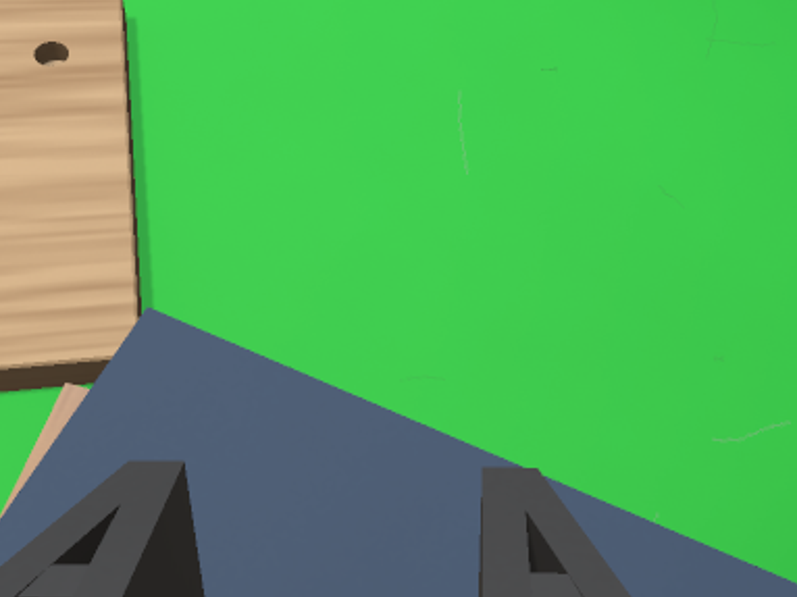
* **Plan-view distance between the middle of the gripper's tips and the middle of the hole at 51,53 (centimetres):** 15.6 cm
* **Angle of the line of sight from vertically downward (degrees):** 34°
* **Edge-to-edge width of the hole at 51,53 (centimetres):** 0.7 cm
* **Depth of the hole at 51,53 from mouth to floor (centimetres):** 0.5 cm
